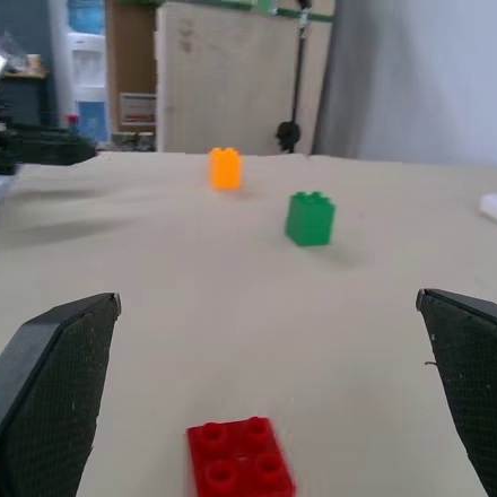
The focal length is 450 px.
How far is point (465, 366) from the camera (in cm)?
8.3
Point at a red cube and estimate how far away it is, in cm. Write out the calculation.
Pixel: (241, 480)
Edges: (196, 486), (290, 477)
Size in pixels = √((290 − 196)² + (486 − 477)²) = 94 px
Physical size ≈ 3.0 cm
Depth = focal length × physical size ÷ size in pixels = 450 × 3.0 ÷ 94 = 14.4 cm
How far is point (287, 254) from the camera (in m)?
0.384
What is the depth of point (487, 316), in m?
0.078
